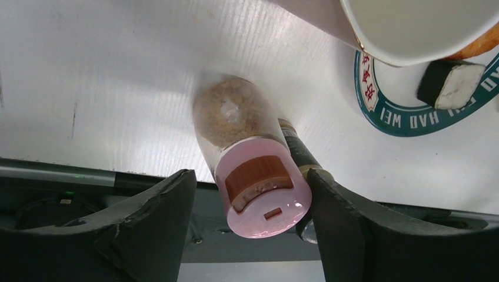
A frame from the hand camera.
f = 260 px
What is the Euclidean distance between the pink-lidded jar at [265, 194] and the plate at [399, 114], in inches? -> About 7.7 inches.
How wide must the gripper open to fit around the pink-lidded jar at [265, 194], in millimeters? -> About 47 millimeters.
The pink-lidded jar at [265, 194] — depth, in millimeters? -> About 121 millimeters.
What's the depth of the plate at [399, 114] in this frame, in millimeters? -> About 249 millimeters.
